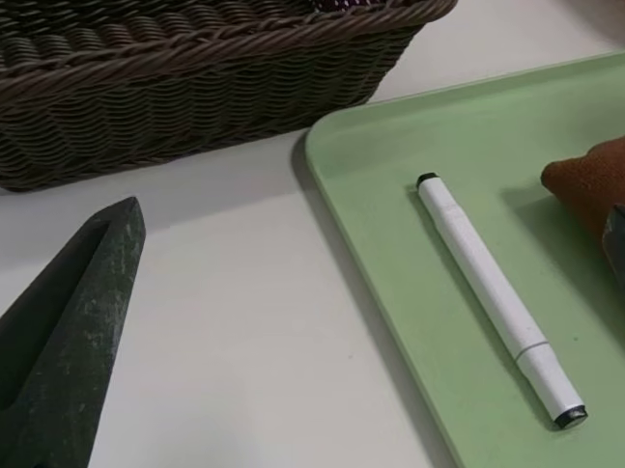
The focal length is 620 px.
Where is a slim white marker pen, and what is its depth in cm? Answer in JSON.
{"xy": [524, 340], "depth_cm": 28.7}
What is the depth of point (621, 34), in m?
0.476
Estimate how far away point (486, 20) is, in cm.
47.7
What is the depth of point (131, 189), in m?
0.353
